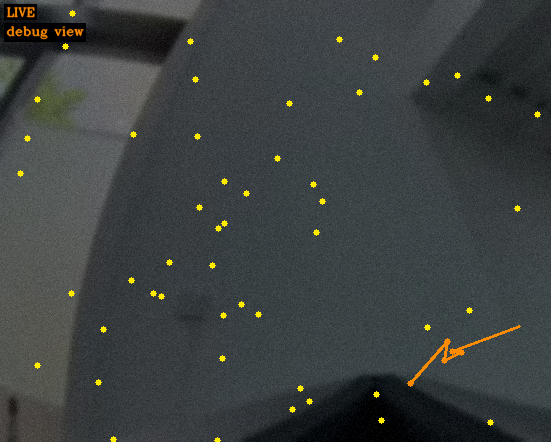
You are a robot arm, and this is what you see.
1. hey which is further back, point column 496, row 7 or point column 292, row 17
point column 292, row 17
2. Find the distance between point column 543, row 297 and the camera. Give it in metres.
1.19
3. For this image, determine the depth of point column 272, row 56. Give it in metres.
1.45
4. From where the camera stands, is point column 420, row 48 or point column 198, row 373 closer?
point column 198, row 373
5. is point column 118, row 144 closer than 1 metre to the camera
No
